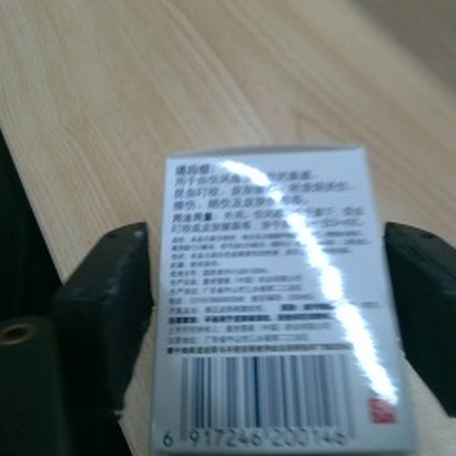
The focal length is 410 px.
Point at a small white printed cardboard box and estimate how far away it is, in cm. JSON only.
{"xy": [282, 382], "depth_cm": 7.4}
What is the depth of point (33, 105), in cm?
16.7
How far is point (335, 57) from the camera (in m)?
0.16
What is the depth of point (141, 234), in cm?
8.8
